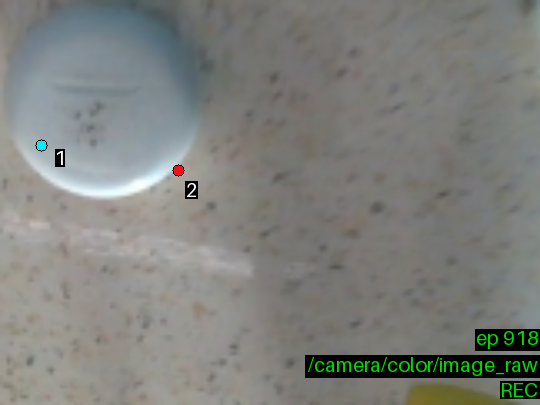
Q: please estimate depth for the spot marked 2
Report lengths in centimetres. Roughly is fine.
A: 18 centimeters
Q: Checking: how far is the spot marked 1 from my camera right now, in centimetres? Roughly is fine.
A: 15 centimeters
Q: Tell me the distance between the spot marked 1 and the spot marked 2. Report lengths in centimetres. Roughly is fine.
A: 4 centimeters
